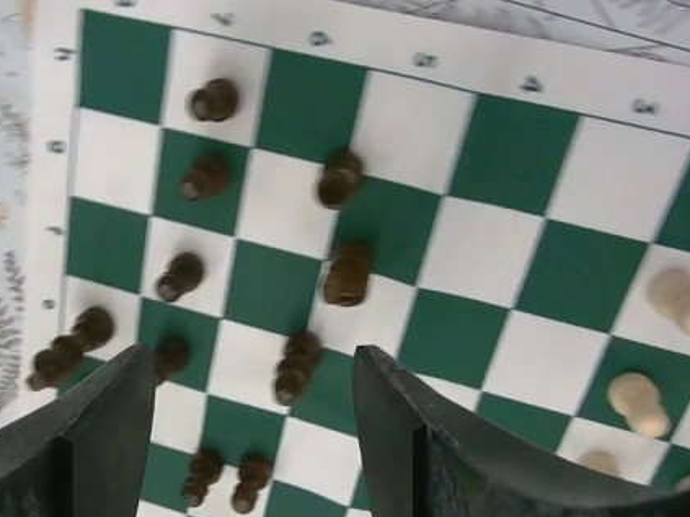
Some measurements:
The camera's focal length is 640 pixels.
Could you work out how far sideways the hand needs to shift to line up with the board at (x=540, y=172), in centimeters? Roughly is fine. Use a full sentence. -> To be in line with the board at (x=540, y=172), the fingertips should slide 10 centimetres right.
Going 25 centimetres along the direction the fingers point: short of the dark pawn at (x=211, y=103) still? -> no
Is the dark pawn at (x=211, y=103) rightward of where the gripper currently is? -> no
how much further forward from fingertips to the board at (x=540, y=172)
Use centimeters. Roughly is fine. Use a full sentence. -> Along the gripper's pointing direction, the board at (x=540, y=172) lies ahead of the fingertips by 9 centimetres.
